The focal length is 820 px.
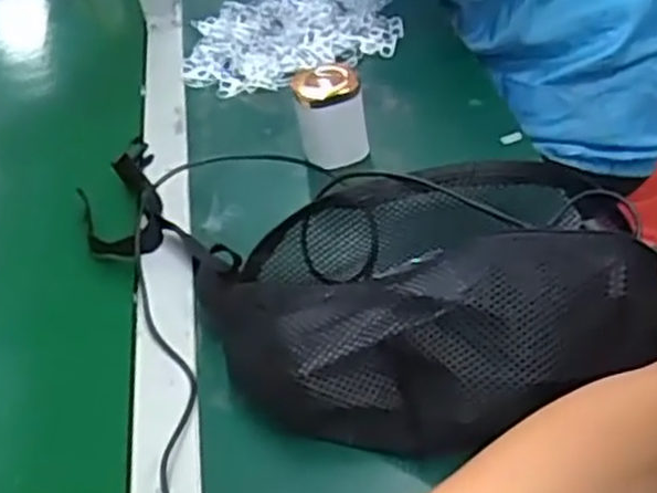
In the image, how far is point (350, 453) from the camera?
487mm

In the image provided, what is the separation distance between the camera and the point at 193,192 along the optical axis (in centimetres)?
68.8

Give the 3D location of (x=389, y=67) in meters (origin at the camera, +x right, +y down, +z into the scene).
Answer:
(0.062, -0.183, 0.835)

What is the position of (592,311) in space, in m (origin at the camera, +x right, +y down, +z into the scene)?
(0.154, 0.038, 0.469)

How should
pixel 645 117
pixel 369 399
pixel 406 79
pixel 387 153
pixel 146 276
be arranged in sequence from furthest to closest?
pixel 645 117
pixel 406 79
pixel 387 153
pixel 146 276
pixel 369 399

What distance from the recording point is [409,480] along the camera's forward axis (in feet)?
1.553

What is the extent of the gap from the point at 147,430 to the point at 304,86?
0.307 metres

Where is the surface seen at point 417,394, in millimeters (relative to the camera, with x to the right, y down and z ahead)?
(50, 83, 457)

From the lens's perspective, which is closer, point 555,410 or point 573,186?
point 555,410

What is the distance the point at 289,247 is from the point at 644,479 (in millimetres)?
266

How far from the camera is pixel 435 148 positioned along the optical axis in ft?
2.337

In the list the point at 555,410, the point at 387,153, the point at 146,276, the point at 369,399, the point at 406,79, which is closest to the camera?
the point at 555,410

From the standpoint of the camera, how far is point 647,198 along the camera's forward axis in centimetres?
110.2

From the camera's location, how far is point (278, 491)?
0.482 meters

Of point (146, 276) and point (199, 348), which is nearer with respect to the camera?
point (199, 348)

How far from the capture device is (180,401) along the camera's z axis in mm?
524

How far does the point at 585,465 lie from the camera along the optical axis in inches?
14.89

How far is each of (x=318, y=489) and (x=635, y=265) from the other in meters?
0.231

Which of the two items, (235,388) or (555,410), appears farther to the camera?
(235,388)

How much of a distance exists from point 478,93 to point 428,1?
0.186 meters

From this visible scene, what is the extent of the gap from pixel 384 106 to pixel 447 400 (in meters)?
0.387

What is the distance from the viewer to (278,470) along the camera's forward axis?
1.608 ft

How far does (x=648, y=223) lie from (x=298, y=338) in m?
0.815
